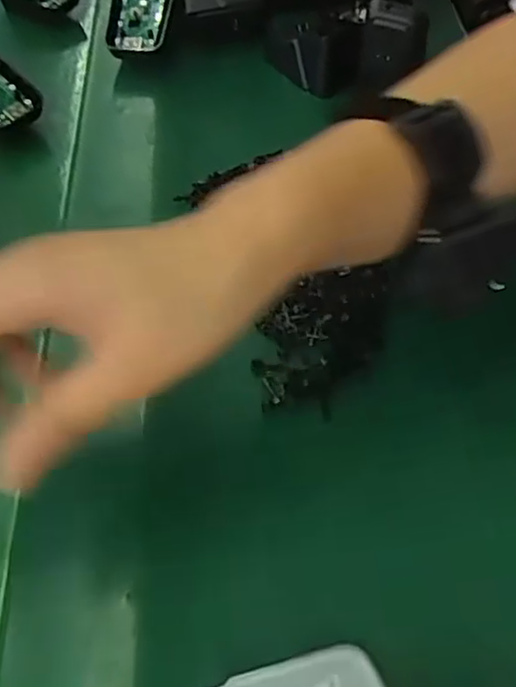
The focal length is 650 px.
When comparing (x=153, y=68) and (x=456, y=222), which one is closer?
(x=456, y=222)

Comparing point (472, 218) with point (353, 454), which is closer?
point (472, 218)

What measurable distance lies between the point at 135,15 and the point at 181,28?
33mm

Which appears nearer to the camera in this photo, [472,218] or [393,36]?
[472,218]

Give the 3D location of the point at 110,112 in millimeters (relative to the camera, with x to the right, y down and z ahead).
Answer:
(-99, -156, 436)

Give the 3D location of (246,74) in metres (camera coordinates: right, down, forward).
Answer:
(-0.008, -0.196, 0.467)

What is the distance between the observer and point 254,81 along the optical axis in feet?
1.528

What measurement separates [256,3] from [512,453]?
0.361m

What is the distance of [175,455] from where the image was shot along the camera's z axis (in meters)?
0.312

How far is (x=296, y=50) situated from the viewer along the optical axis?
45.5 cm

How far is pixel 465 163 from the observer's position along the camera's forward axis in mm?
274

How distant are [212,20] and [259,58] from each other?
4.2 centimetres

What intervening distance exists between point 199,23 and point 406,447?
340 millimetres

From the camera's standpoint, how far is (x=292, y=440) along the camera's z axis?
1.038 ft

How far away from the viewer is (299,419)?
0.316m

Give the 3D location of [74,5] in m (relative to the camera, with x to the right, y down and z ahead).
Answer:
(-0.145, -0.268, 0.509)

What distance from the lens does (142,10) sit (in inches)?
18.11

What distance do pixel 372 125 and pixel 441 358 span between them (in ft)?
0.400

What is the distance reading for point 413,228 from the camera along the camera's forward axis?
265 mm

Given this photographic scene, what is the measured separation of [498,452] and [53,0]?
453 millimetres

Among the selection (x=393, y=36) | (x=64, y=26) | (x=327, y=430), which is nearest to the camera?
(x=327, y=430)

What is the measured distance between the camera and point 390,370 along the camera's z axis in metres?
0.323

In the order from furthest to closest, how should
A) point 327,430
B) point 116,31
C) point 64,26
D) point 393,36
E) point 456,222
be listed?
point 64,26
point 116,31
point 393,36
point 327,430
point 456,222
